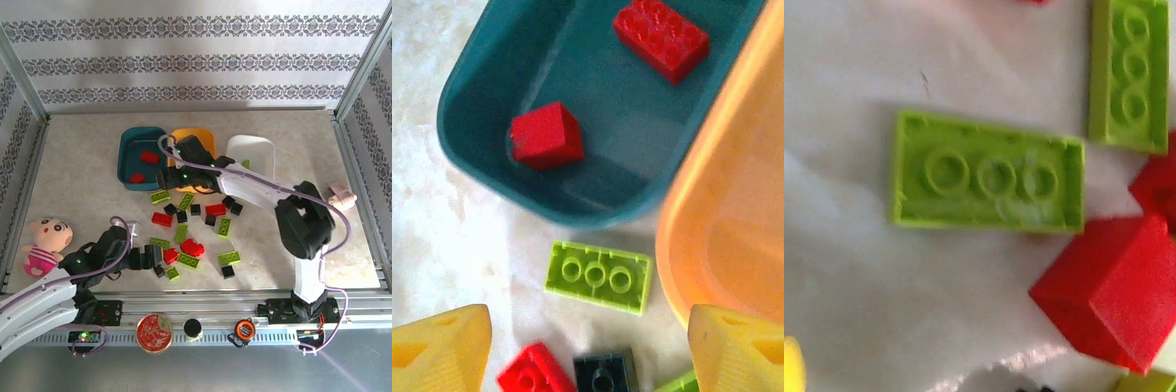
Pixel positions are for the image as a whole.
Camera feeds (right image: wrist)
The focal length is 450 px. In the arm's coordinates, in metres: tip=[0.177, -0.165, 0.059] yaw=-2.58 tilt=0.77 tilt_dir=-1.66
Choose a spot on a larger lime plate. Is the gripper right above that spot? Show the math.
Larger lime plate: pixel (985, 172)
Going straight down, the gripper lands at: (923, 331)
Gap right in the image: about 0.015 m
Gap up in the image: about 0.048 m
Image right, in the arm's axes = (cos(yaw), sin(yaw)) = (cos(-2.58), sin(-2.58)) = (-0.846, -0.533)
Image up, in the arm's axes = (-sin(yaw), cos(yaw)) = (0.533, -0.846)
Move = gap right * image right + gap up * image up = 0.015 * (-0.846, -0.533) + 0.048 * (0.533, -0.846) = (0.013, -0.049) m
Goal = tip + move = (0.177, -0.165) + (0.013, -0.049) = (0.190, -0.214) m
Length of the move = sqrt(0.013^2 + (-0.049)^2) = 0.051 m
Lined up (within 0.02 m)? 0.051 >= 0.02, so no
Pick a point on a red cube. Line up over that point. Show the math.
Red cube: pixel (1117, 286)
Going straight down, the gripper lands at: (923, 331)
Gap right in the image: about 0.047 m
Gap up in the image: about 0.014 m
Image right, in the arm's axes = (cos(yaw), sin(yaw)) = (cos(-2.58), sin(-2.58)) = (-0.846, -0.533)
Image up, in the arm's axes = (-sin(yaw), cos(yaw)) = (0.533, -0.846)
Move = gap right * image right + gap up * image up = 0.047 * (-0.846, -0.533) + 0.014 * (0.533, -0.846) = (-0.032, -0.037) m
Goal = tip + move = (0.177, -0.165) + (-0.032, -0.037) = (0.145, -0.202) m
Length of the move = sqrt((-0.032)^2 + (-0.037)^2) = 0.049 m
Lined up to begin with (within 0.02 m)? 0.049 >= 0.02, so no
